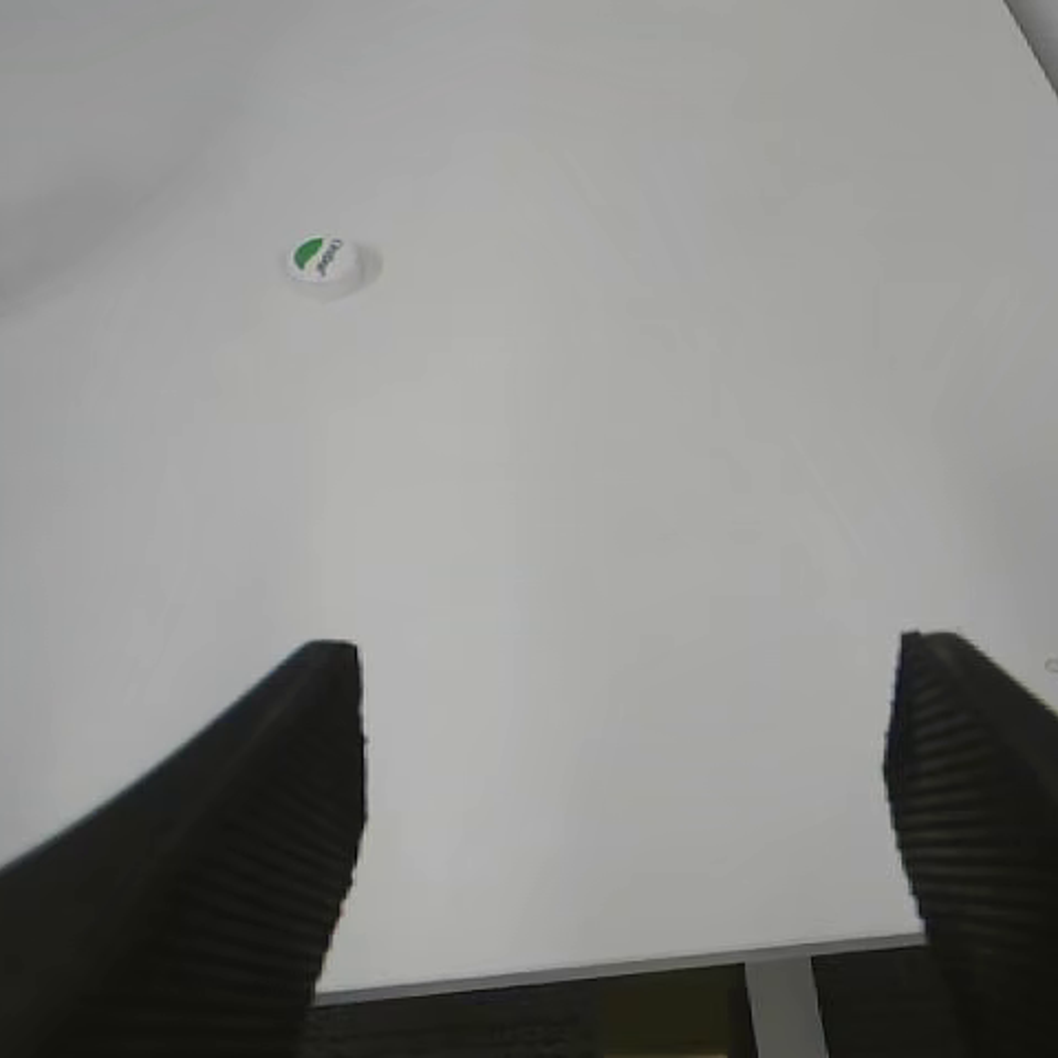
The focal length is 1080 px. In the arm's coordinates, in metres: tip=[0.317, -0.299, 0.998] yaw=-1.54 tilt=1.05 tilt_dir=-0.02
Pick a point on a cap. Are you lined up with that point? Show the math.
Cap: at (325, 263)
Where the gripper would land, going straight down: (559, 1035)
Gap right in the image ≈ -0.102 m
Gap up in the image ≈ 0.281 m
Image right, in the arm's axes = (cos(yaw), sin(yaw)) = (cos(-1.54), sin(-1.54)) = (0.031, -1.000)
Image up, in the arm's axes = (-sin(yaw), cos(yaw)) = (1.000, 0.031)
Move = gap right * image right + gap up * image up = -0.102 * (0.031, -1.000) + 0.281 * (1.000, 0.031) = (0.278, 0.111) m
Goal = tip + move = (0.317, -0.299) + (0.278, 0.111) = (0.595, -0.188) m
Length of the move = sqrt(0.278^2 + 0.111^2) = 0.299 m
Lined up (within 0.02 m)? 0.299 >= 0.02, so no
